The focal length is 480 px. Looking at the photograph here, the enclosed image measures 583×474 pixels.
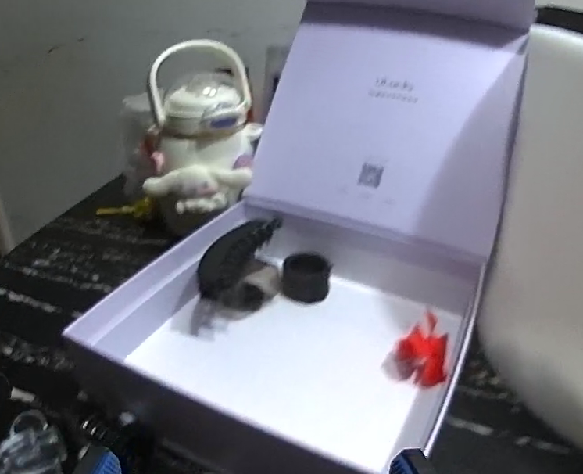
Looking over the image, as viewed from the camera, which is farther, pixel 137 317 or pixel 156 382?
pixel 137 317

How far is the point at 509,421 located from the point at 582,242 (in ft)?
0.431

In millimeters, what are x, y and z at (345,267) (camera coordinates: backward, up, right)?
(-421, -26, 47)

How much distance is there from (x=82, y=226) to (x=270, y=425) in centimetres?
35.6

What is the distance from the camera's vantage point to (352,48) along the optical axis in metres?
0.434

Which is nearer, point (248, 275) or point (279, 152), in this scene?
point (248, 275)

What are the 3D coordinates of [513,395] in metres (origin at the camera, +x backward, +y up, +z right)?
(-0.314, -0.109, 0.166)

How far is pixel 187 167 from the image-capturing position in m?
0.422

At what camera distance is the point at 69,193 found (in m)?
0.861

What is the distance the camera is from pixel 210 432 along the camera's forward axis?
0.773ft

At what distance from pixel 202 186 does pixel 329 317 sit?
0.158 m

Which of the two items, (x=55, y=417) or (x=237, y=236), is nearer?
(x=55, y=417)

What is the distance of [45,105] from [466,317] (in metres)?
0.795

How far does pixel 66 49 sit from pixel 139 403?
0.700 m

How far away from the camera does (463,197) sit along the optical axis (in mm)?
374

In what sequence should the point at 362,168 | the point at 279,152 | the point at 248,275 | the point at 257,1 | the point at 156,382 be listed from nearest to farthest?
the point at 156,382 → the point at 248,275 → the point at 362,168 → the point at 279,152 → the point at 257,1

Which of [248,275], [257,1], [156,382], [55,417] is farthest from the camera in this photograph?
[257,1]

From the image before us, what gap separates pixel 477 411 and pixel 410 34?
1.083ft

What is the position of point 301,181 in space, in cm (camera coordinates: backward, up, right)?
(-42.6, 5.0, 0.9)

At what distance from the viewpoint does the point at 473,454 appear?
26.9 centimetres

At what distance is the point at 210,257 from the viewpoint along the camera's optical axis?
35.6cm

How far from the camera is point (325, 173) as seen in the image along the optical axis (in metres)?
0.418

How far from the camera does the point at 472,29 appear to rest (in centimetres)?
39.7
